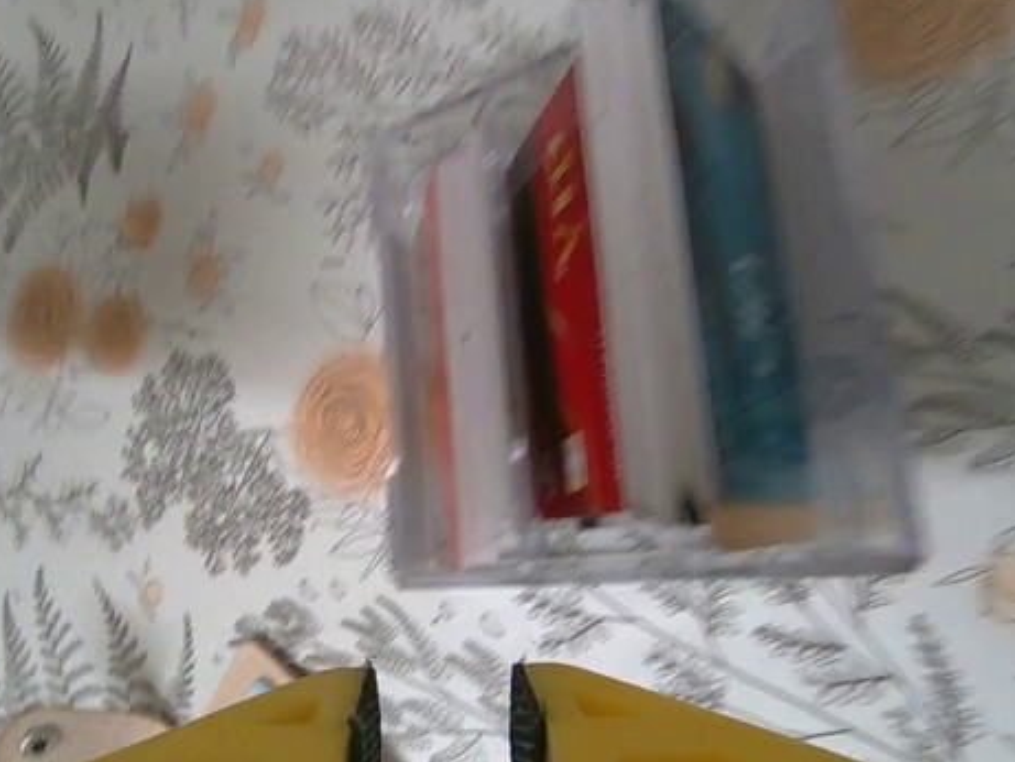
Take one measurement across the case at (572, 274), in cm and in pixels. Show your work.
Actual span ~ 12.4 cm
Opposite edges: (383, 285), (871, 257)
Span in pixels = sqrt((871 - 383)**2 + (285 - 257)**2) = 489 px
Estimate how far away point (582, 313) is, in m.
0.166
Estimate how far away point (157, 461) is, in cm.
28.2
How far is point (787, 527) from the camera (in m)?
0.139
